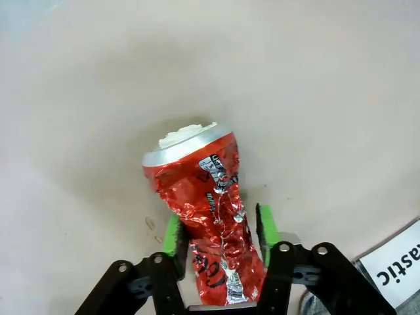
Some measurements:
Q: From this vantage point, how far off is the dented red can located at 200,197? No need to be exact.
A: 12 centimeters
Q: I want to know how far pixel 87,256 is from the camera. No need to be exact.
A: 16 centimeters
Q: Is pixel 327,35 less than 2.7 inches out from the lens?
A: no
